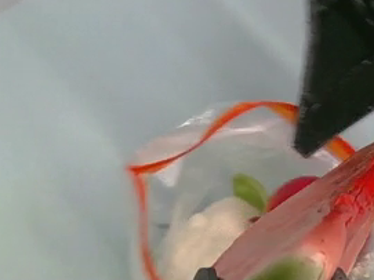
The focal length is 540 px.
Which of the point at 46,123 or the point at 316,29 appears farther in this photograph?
the point at 46,123

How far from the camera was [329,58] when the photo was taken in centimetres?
30.2

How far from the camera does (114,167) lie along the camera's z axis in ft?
1.81

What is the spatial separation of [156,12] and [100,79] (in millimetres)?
100

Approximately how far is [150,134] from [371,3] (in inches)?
12.85

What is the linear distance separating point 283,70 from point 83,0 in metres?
0.23

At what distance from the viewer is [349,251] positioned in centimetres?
13.1

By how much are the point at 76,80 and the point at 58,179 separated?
0.365 feet

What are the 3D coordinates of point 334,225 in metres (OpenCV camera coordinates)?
(0.036, 0.021, 0.127)

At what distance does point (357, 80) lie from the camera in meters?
0.30

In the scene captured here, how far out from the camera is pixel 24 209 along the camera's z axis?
0.54m

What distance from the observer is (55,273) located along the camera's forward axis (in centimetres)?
50.9

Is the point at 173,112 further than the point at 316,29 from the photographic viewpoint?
Yes

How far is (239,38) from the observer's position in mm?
602

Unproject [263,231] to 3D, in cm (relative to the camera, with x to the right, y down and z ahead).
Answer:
(2.0, 2.4, 14.2)

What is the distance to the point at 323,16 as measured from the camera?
296 millimetres

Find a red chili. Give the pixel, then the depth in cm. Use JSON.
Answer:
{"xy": [312, 228], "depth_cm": 12.5}

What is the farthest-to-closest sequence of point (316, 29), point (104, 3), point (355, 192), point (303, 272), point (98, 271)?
point (104, 3), point (98, 271), point (316, 29), point (355, 192), point (303, 272)
